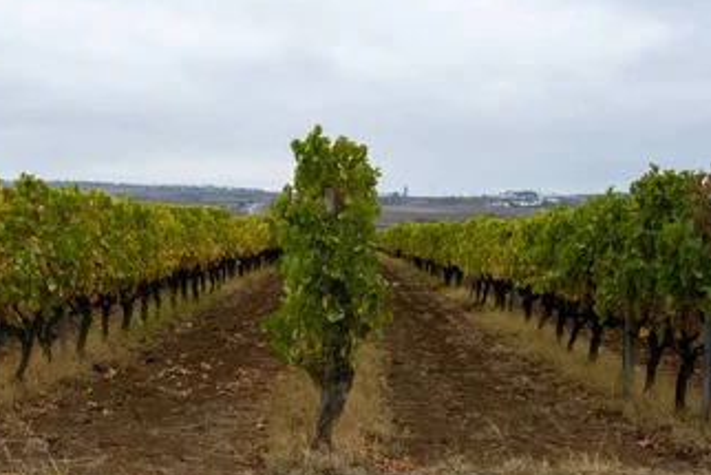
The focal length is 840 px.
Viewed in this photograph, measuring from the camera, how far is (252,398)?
37.1ft

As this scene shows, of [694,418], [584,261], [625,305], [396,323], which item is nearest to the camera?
[694,418]

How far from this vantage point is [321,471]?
7.25 metres

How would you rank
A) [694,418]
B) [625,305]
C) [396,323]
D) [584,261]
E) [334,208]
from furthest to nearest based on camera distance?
[396,323] → [584,261] → [625,305] → [694,418] → [334,208]

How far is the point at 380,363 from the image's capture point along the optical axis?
15.1 m

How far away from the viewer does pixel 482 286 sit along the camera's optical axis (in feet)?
104

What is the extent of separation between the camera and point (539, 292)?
19625 millimetres

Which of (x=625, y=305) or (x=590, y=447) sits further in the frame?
(x=625, y=305)

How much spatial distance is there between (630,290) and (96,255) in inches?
343

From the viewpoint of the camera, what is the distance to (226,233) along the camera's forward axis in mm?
32169

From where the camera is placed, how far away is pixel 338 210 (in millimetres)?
8950

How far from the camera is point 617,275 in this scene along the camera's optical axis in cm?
1312

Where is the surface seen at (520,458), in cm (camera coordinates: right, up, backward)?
(154, -211, -842)

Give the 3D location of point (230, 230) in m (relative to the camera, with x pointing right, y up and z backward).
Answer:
(-5.05, 0.26, -33.64)

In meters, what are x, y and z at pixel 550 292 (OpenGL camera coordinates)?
(4.11, -1.17, -18.79)

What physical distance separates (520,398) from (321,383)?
4708 millimetres

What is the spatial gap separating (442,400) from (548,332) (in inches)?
361

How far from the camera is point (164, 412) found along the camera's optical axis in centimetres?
1023

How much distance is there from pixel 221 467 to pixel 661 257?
6636mm

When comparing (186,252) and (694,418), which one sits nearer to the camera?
(694,418)

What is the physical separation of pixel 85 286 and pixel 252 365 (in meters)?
3.28

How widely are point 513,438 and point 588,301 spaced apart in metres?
7.57
